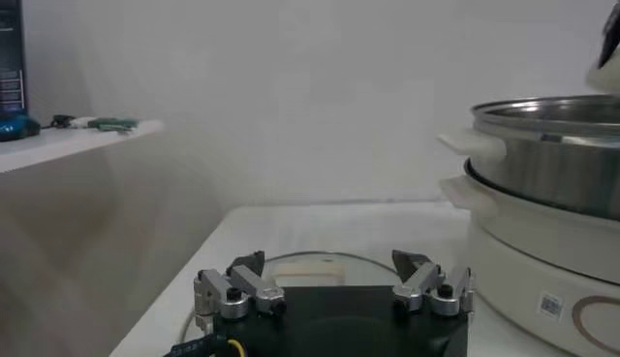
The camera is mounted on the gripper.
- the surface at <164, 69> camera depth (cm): 66.3
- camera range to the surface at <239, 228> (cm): 61.6
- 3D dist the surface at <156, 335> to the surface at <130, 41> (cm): 58.3
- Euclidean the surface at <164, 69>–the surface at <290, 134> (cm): 29.6
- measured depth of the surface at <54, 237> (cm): 81.3
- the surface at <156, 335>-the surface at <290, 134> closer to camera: surface at <156, 335>
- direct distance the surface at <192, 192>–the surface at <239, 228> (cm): 19.7
